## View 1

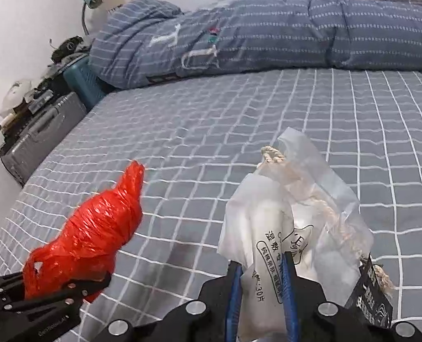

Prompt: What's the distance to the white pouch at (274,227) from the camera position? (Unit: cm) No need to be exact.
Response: 11cm.

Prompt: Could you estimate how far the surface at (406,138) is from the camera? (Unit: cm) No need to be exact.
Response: 33cm.

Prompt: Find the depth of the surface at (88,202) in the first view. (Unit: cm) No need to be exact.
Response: 21cm.

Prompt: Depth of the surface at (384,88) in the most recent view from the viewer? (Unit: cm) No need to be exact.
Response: 49cm.

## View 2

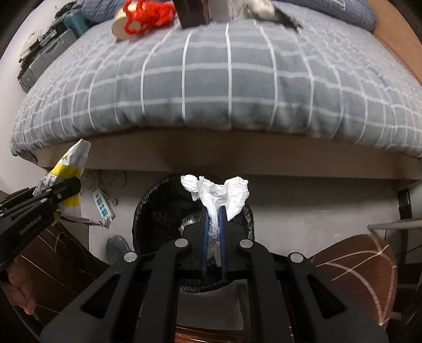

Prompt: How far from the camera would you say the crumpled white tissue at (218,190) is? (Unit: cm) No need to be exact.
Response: 13cm.

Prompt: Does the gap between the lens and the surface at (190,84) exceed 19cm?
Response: No.

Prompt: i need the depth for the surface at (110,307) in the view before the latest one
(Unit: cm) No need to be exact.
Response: 29cm.

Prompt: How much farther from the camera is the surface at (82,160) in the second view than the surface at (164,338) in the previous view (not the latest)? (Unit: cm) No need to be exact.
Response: 7cm.

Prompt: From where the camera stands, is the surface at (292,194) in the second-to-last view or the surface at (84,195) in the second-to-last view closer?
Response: The surface at (292,194) in the second-to-last view.

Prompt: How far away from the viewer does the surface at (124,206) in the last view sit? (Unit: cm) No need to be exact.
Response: 63cm.

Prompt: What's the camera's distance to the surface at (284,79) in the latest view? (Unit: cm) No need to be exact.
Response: 14cm.

